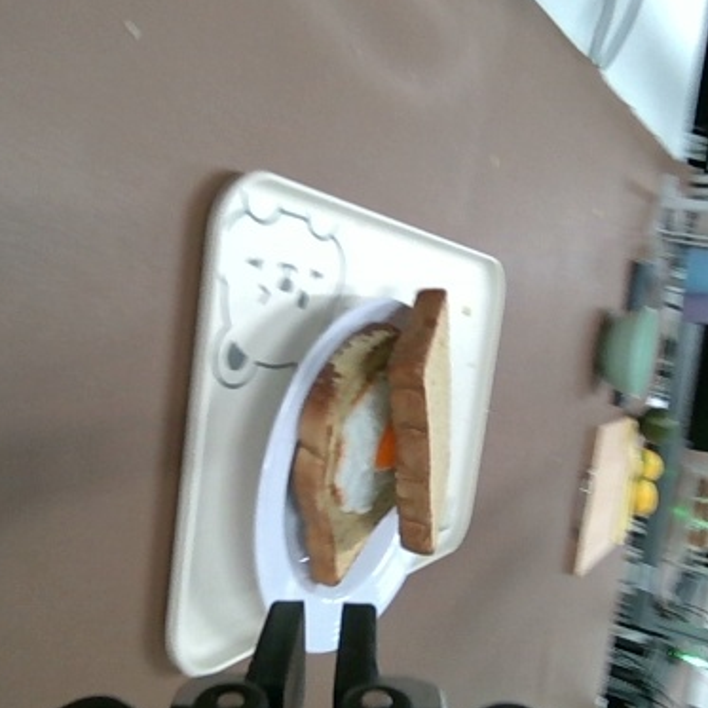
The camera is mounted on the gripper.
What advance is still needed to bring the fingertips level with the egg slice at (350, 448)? The egg slice at (350, 448): 245mm.
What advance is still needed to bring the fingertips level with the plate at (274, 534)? The plate at (274, 534): 227mm.
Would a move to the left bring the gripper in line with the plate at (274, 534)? yes
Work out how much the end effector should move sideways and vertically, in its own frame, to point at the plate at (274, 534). Move the gripper 41mm to the left and 33mm down.
